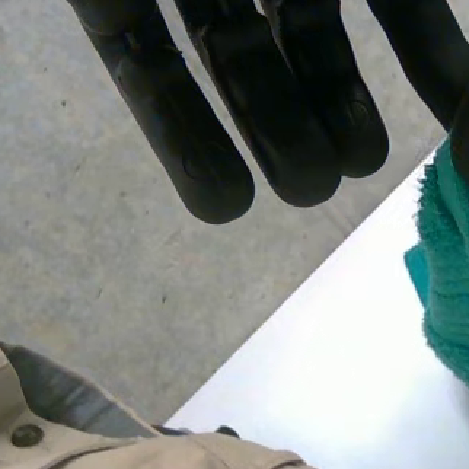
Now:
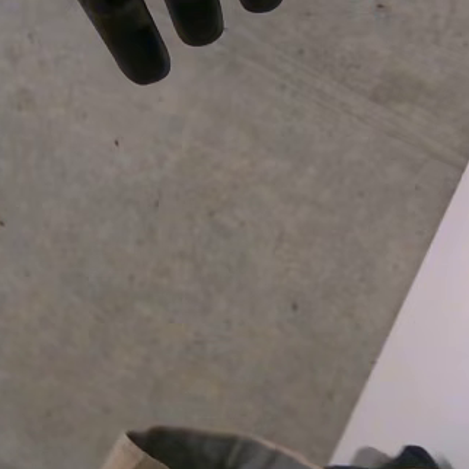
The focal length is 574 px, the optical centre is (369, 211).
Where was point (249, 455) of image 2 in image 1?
[88, 399]
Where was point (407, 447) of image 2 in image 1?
[221, 427]
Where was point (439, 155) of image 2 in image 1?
[332, 217]
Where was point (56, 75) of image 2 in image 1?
[34, 27]
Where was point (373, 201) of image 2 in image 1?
[264, 234]
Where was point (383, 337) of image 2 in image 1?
[230, 351]
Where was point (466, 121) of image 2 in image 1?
[363, 198]
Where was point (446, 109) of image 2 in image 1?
[350, 183]
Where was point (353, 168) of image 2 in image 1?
[258, 201]
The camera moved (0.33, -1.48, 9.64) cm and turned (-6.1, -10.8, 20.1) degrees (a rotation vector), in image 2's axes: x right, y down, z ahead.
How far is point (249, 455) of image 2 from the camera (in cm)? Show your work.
Same point in image 1: (88, 399)
Lens distortion: small
Corrected for the turn = (88, 399) rotated by (6.1, 10.8, -20.1) degrees = (279, 384)
Shift in y = 384 - 455 = -71 px
Pixels from centre = 384 - 211 = 173 px
Depth = (focal length · move down - pixels from centre · move ahead) / shift = (574 · (-1.48) - 173 · 9.64) / (-71) = (-849.52 - 1667.72) / (-71) = -2517.24 / (-71) = 35.5 cm
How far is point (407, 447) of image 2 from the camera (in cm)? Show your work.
Same point in image 1: (221, 427)
Lens distortion: small
Corrected for the turn = (221, 427) rotated by (6.1, 10.8, -20.1) degrees = (401, 374)
Shift in y = 374 - 447 = -73 px
Pixels from centre = 374 - 211 = 163 px
Depth = (focal length · move down - pixels from centre · move ahead) / shift = (574 · (-1.48) - 163 · 9.64) / (-73) = (-849.52 - 1571.32) / (-73) = -2420.84 / (-73) = 33.2 cm
